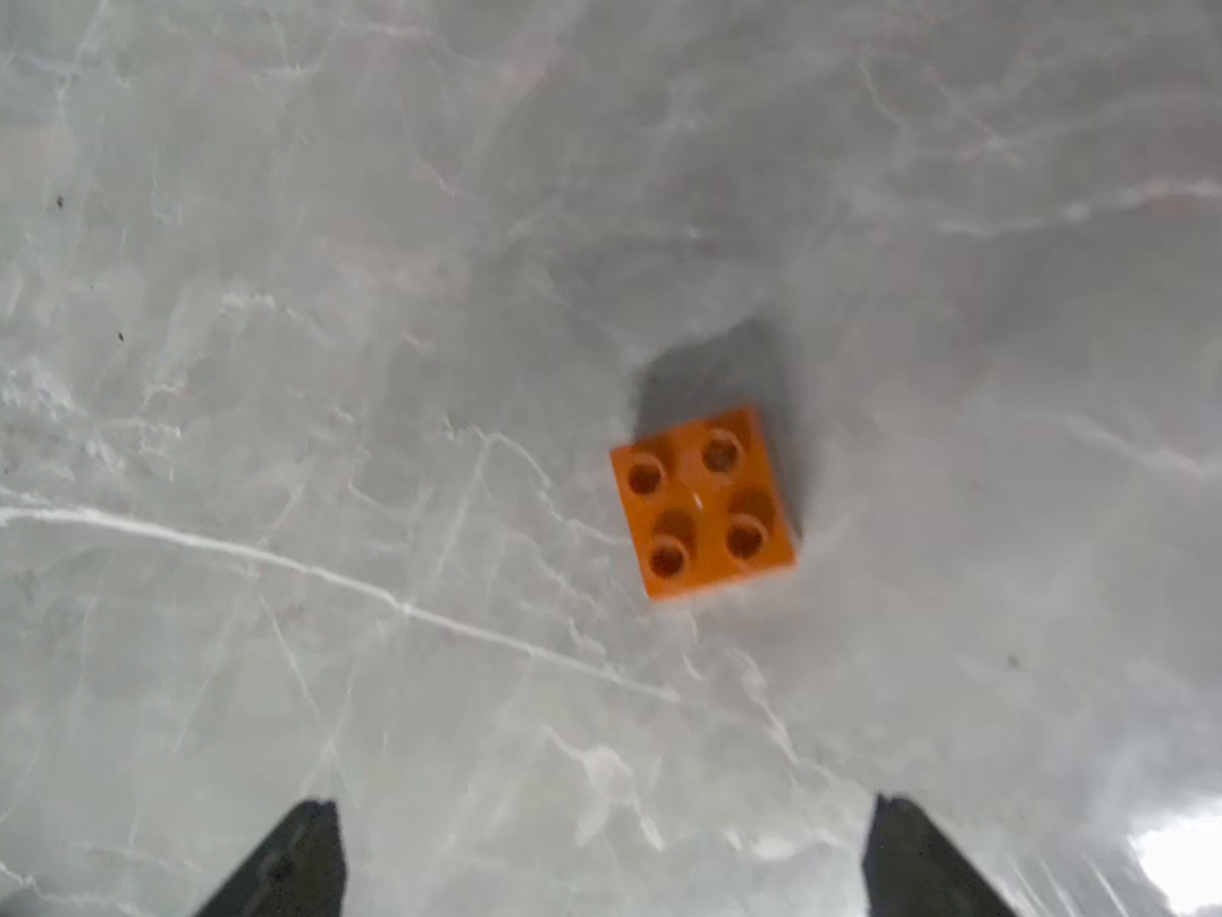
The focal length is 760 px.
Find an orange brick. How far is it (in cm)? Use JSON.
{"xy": [700, 494], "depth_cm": 15.8}
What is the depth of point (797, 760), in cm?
16.9
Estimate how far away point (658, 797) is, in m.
0.179
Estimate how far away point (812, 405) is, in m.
0.168
